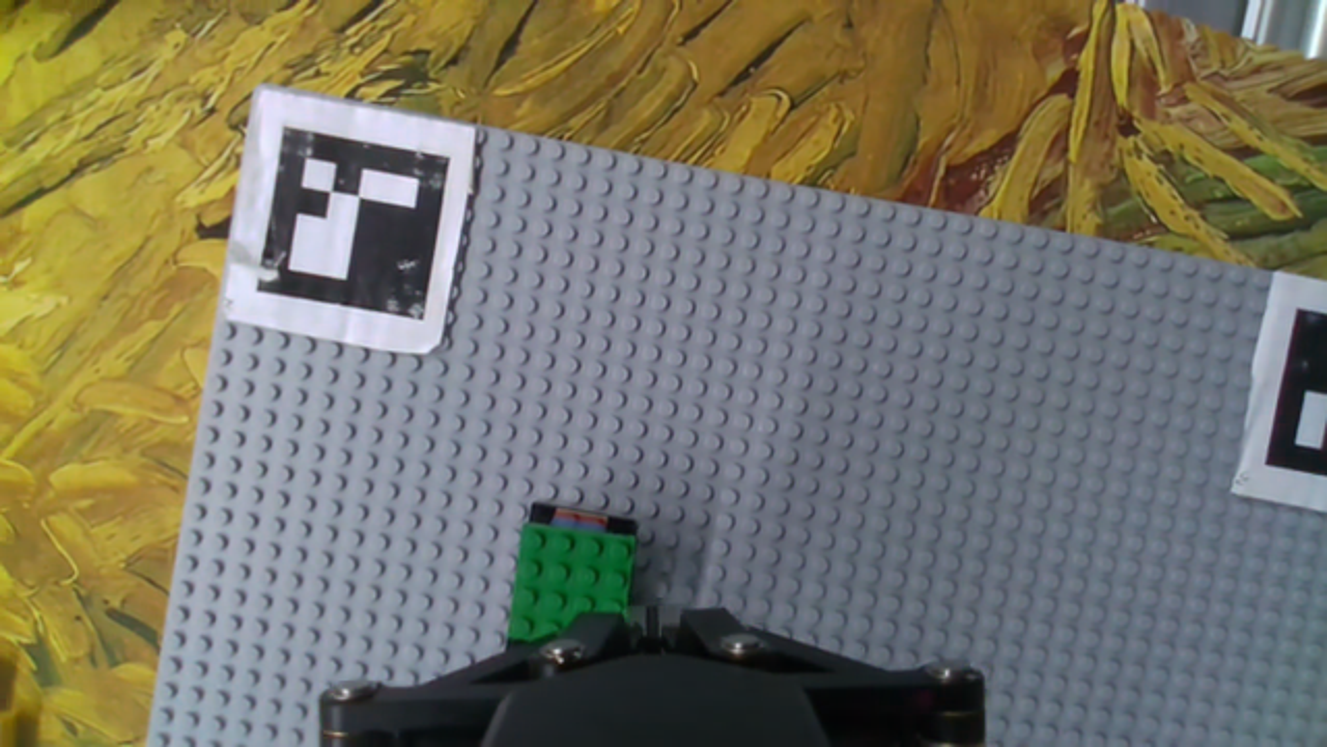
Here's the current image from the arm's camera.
the black-and-white corner tag @ [347, 225] - width = 0.067 metres
depth reading for the green Lego block = 0.266 metres
the black-and-white corner tag @ [347, 225] z distance from camera = 0.283 metres
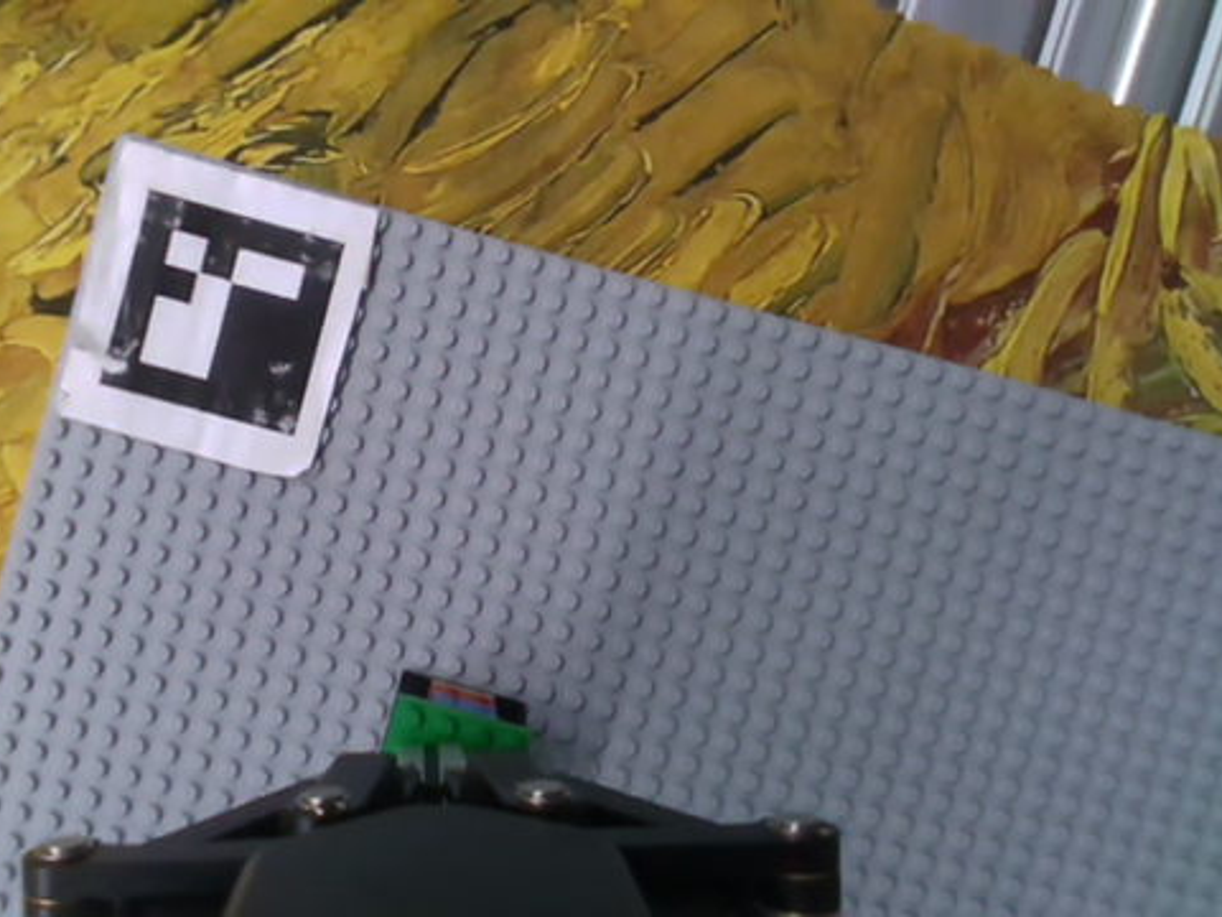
depth reading for the green Lego block = 0.267 metres
the black-and-white corner tag z distance from camera = 0.286 metres
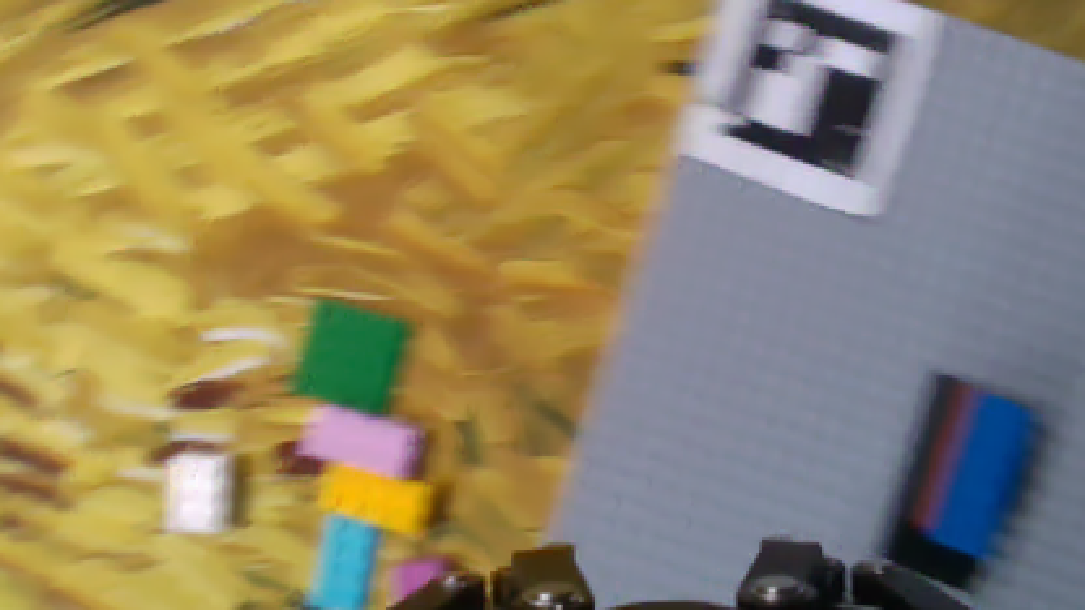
depth reading for the black-and-white corner tag = 0.384 metres
the small green Lego block z distance from camera = 0.382 metres
